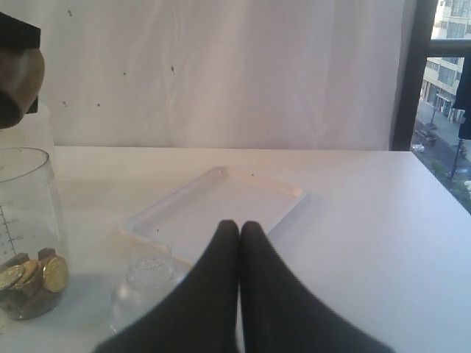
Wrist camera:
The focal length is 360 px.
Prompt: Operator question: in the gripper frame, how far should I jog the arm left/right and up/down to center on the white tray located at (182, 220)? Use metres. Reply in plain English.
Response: To line the gripper up with the white tray located at (182, 220) in its own frame, it should move 0.071 metres to the left and 0.184 metres down.

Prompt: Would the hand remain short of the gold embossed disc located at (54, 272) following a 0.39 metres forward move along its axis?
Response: no

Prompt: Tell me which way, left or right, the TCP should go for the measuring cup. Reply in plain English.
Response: Relative to the gripper, the measuring cup is on the left.

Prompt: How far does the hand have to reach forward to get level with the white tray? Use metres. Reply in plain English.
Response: Only counting the approach direction, the white tray is forward of the fingertip plane by 0.348 metres.

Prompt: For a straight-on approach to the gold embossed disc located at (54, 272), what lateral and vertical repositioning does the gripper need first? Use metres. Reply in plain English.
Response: Aiming the tool tip at the gold embossed disc located at (54, 272) without moving forward requires 0.175 metres to the left and 0.154 metres down.

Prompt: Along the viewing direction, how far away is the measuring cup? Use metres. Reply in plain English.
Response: In camera coordinates, the measuring cup has a depth of 0.335 metres.

